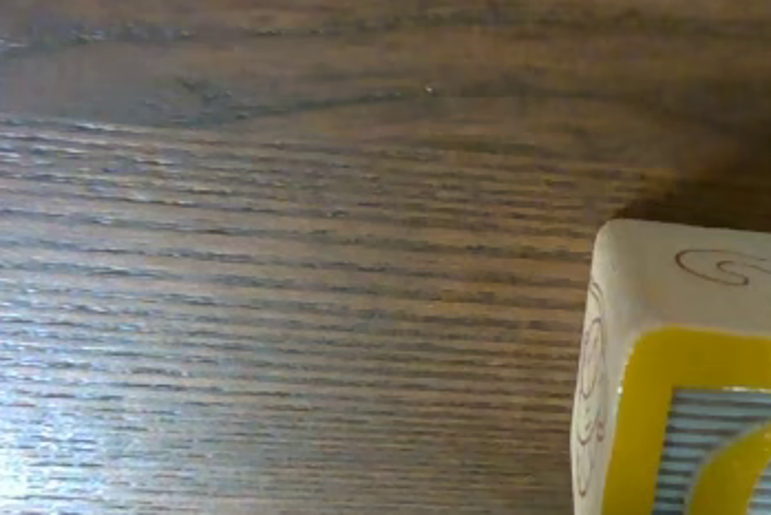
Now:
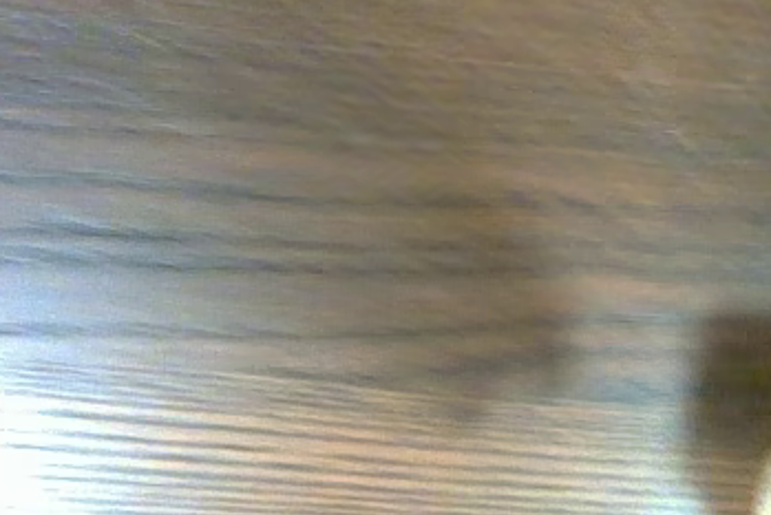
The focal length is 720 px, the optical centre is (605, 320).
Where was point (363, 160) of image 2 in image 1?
out of view
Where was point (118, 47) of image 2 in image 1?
out of view
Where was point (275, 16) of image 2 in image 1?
out of view
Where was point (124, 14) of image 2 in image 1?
out of view
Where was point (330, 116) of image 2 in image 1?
out of view
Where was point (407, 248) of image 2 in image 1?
out of view
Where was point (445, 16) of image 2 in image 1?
out of view
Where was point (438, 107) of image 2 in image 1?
out of view
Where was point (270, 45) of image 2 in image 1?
out of view
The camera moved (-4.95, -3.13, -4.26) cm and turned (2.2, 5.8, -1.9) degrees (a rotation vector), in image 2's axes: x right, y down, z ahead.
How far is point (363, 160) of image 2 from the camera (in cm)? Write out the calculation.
In image 1: out of view, so can't triangulate
Depth ≈ 9.5 cm
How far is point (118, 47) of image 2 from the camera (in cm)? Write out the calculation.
In image 1: out of view, so can't triangulate
Depth ≈ 8.7 cm
